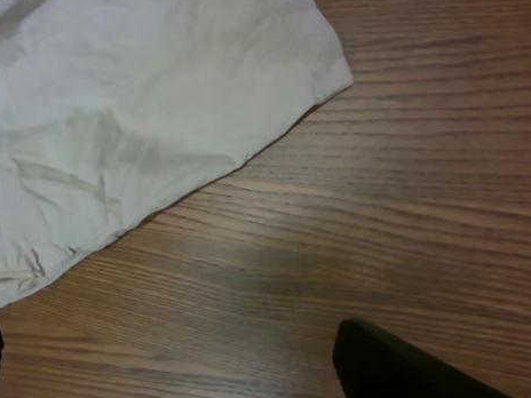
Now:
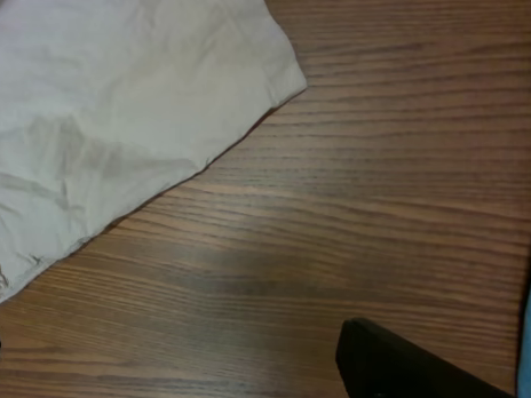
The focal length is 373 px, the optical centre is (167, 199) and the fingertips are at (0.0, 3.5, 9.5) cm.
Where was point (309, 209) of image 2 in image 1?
[351, 210]
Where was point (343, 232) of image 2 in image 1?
[387, 235]
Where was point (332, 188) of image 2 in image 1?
[377, 188]
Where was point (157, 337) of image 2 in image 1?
[188, 333]
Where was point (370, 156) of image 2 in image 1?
[419, 156]
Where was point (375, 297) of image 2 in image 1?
[421, 304]
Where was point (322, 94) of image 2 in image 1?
[369, 90]
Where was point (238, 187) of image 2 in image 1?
[277, 184]
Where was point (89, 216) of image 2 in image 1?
[126, 210]
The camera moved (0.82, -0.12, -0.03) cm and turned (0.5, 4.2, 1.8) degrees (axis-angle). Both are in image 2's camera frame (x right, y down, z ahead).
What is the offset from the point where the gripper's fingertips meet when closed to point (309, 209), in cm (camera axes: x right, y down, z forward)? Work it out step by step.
In image 1: (351, 210)
Lens distortion: small
Without the rotation = (351, 210) rotated by (-0.5, -4.2, -1.8) degrees = (318, 208)
Parallax in x = 318 − 309 = 9 px, too small to triangulate
Depth ≈ 29.6 cm
Right of the camera = (x − centre x) × depth ÷ focal length = (309 − 167) × 29.6 ÷ 373 = 11.3 cm
Down from the camera = (y − centre y) × depth ÷ focal length = (209 − 199) × 29.6 ÷ 373 = 0.8 cm
From the fingertips = (right, down, depth) − fingertips = (11.3, 0.8, 29.6) − (0.0, 3.5, 9.5) = (11.3, -2.7, 20.1) cm
If I closed now, would that point be between the fingertips? no
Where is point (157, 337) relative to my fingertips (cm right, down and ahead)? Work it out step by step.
In image 1: (188, 333)
Lens distortion: small
Without the rotation = (188, 333) rotated by (-0.5, -4.2, -1.8) degrees = (165, 336)
Parallax in x = 165 − 157 = 8 px, too small to triangulate
Depth ≈ 32.6 cm
Right of the camera = (x − centre x) × depth ÷ focal length = (157 − 167) × 32.6 ÷ 373 = -0.9 cm
Down from the camera = (y − centre y) × depth ÷ focal length = (337 − 199) × 32.6 ÷ 373 = 12.1 cm
From the fingertips = (right, down, depth) − fingertips = (-0.9, 12.1, 32.6) − (0.0, 3.5, 9.5) = (-0.9, 8.6, 23.1) cm
If I closed now, would that point be between the fingertips? no
